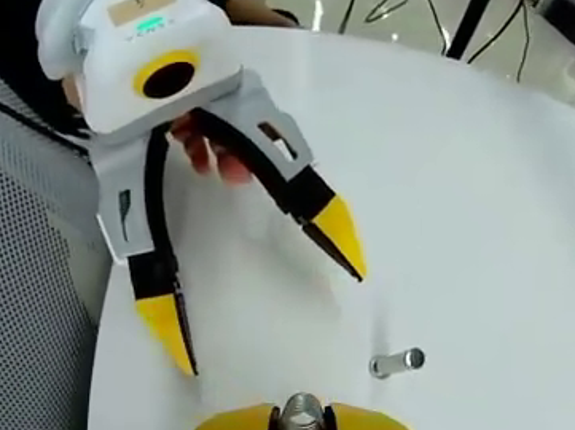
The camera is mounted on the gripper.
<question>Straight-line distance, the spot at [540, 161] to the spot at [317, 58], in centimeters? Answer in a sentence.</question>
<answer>Between the spot at [540, 161] and the spot at [317, 58], the distance is 29.8 centimetres.</answer>
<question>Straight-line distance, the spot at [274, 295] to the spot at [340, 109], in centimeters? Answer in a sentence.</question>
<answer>Between the spot at [274, 295] and the spot at [340, 109], the distance is 20.1 centimetres.</answer>
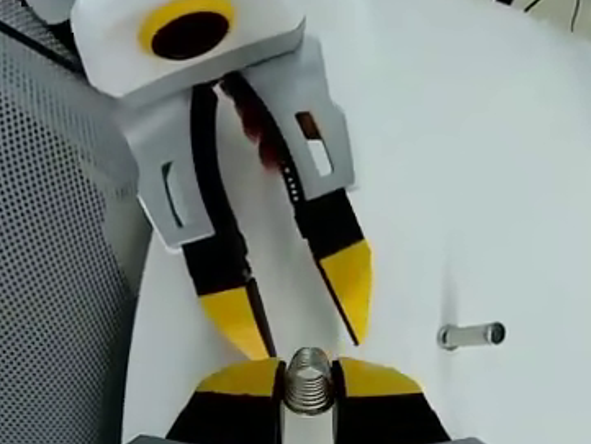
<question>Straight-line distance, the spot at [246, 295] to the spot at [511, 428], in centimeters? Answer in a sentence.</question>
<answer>Between the spot at [246, 295] and the spot at [511, 428], the distance is 20.2 centimetres.</answer>
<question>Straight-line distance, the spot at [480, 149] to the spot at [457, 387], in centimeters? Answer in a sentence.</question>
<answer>Between the spot at [480, 149] and the spot at [457, 387], the distance is 18.1 centimetres.</answer>
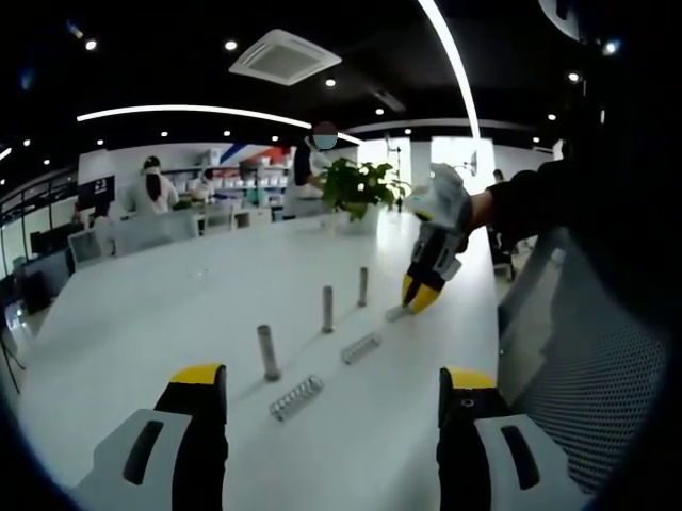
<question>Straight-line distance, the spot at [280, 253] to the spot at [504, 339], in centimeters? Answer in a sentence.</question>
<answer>Between the spot at [280, 253] and the spot at [504, 339], the distance is 59.1 centimetres.</answer>
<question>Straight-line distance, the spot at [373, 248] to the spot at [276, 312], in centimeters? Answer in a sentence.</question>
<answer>Between the spot at [373, 248] and the spot at [276, 312], the distance is 44.6 centimetres.</answer>
